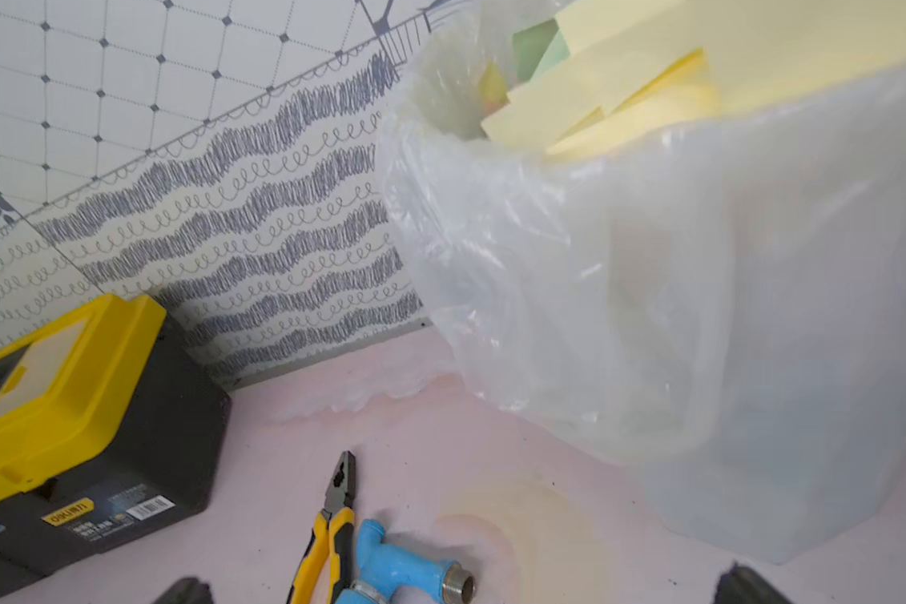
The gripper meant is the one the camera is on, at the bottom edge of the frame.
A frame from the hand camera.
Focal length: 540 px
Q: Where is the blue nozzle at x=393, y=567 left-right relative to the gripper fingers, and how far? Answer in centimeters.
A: Close to 4.8 cm to the left.
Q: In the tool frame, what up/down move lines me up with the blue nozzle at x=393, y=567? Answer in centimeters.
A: Move 24.9 cm down.
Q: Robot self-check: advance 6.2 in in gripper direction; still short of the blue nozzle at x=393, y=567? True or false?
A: True.
